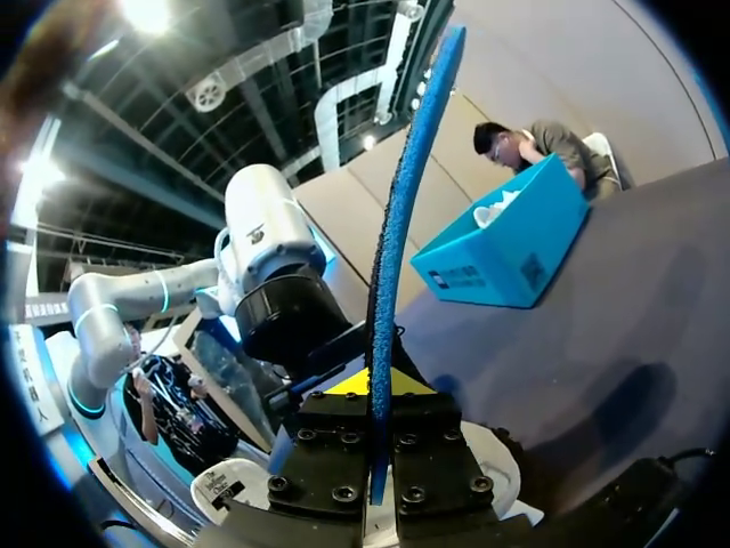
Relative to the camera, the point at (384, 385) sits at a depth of 7.8 centimetres.
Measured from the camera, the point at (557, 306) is 26.2 centimetres away.
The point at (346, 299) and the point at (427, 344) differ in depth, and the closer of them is the point at (427, 344).
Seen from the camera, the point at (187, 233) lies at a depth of 394.9 centimetres.
